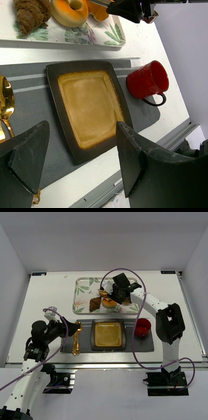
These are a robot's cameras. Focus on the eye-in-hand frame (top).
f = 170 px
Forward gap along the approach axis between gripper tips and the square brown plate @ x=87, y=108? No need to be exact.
Around 15 centimeters

